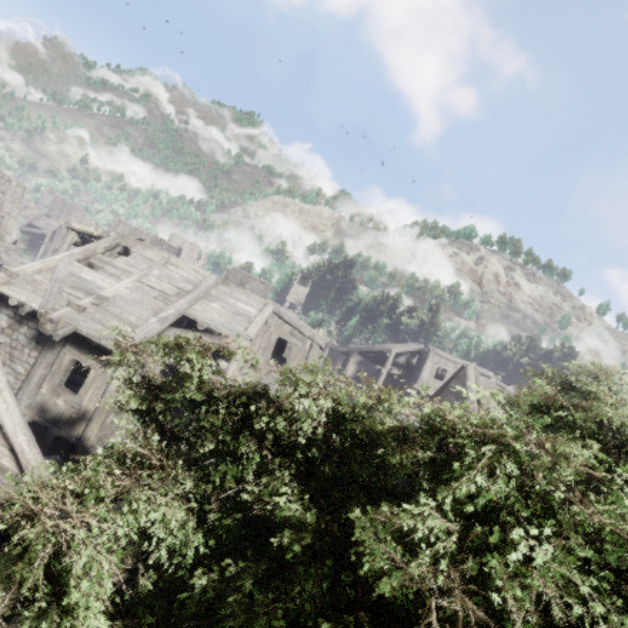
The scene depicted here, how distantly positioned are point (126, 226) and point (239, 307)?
39.0 metres

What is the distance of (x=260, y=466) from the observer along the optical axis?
21.7 feet

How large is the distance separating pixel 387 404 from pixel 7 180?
29462mm

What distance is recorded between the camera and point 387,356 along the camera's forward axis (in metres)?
37.1

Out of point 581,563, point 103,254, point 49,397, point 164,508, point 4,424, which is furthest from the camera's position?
point 103,254

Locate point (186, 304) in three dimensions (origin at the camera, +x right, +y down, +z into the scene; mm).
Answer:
(-4349, -347, 14995)

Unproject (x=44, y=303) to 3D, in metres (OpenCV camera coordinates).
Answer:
(-7.84, -0.33, 12.57)

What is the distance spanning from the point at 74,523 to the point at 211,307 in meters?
11.7

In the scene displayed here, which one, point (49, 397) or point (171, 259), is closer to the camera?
point (49, 397)

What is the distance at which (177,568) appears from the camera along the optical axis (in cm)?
661

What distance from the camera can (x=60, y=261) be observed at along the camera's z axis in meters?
14.5

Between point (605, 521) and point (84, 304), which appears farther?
point (84, 304)

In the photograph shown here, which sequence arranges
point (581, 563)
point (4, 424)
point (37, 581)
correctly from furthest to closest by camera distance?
point (4, 424)
point (37, 581)
point (581, 563)

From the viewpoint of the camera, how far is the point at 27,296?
41.6 ft

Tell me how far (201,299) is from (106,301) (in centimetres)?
339

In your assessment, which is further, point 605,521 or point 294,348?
point 294,348

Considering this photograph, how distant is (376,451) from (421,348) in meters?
30.9

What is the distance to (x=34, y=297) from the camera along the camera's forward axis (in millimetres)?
12770

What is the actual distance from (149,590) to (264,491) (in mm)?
2073

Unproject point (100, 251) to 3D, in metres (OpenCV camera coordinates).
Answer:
(-8.34, -2.43, 16.87)

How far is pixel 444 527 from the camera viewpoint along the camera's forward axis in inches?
162

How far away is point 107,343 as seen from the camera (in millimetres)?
12259

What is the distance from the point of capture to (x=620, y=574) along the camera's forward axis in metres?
4.22
